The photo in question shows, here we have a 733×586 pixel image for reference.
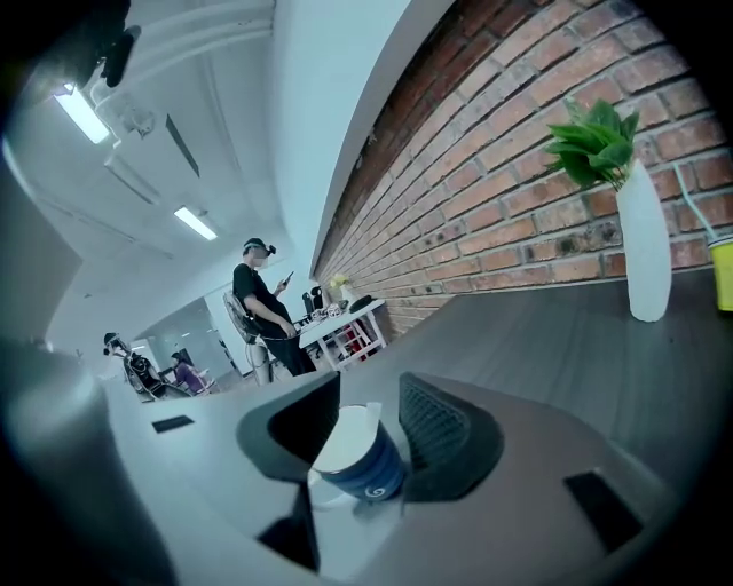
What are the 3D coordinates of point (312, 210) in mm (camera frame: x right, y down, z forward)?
(-427, -625, 1245)

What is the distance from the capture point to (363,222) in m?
0.956

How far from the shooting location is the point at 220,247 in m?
3.352

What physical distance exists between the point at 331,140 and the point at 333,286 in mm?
1164

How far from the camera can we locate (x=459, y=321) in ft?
1.360

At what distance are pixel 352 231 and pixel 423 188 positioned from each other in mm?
694

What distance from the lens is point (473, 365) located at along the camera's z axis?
252 millimetres

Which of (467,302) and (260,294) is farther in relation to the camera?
(260,294)

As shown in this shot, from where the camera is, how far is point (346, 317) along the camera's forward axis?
116.8cm

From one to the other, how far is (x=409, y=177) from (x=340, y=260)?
119.8 centimetres

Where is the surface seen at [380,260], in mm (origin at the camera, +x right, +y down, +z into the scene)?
(80, -171, 983)

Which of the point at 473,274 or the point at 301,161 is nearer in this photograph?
the point at 473,274

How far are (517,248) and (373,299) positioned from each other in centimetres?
104.3

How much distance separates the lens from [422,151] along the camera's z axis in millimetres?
441

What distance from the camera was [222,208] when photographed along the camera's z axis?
2.554m

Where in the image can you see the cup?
(362, 460)

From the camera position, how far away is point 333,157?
24.51 inches

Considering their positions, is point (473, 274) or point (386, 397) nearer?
point (386, 397)
